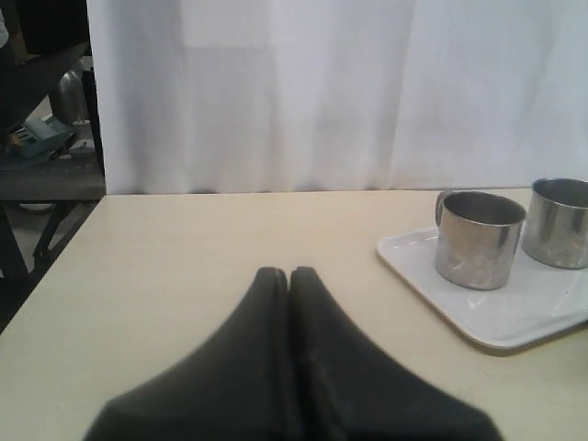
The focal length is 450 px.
the mug located at column 479, row 224 camera distance: 43.9 centimetres
